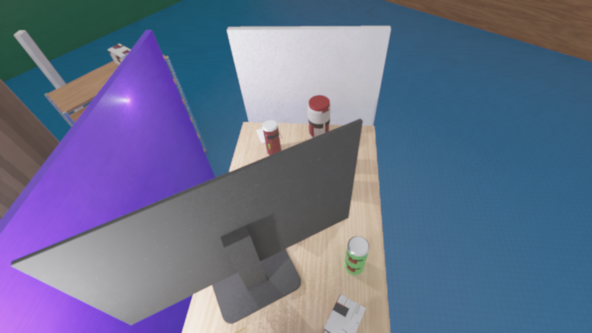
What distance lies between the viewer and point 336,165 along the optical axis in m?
0.65

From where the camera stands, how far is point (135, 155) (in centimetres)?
93.0

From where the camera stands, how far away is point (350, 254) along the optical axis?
0.76 metres

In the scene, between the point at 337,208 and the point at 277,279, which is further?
the point at 277,279

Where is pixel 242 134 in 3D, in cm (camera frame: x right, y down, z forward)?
(-20.6, -12.3, 120.6)

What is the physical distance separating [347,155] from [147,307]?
55.1 centimetres

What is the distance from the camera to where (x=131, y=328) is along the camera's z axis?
0.95 m

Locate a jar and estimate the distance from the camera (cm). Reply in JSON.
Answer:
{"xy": [318, 115], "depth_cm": 106.3}

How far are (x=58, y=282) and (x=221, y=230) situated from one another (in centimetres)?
26.8

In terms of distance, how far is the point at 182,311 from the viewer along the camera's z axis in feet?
4.20

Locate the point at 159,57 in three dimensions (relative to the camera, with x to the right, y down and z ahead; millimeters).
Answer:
(-450, -361, 1038)

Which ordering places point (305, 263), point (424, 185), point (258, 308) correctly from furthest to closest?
point (424, 185)
point (305, 263)
point (258, 308)

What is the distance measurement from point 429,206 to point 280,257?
129.0 cm

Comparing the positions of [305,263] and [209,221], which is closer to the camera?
[209,221]

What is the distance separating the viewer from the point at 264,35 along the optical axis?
104.7 cm

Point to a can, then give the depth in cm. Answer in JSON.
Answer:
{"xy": [271, 137], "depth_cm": 104.5}

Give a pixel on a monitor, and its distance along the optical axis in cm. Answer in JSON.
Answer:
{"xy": [195, 229], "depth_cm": 57.7}

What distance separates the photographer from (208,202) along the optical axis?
1.772 feet

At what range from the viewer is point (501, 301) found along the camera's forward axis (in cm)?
151.9

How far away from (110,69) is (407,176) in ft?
5.91
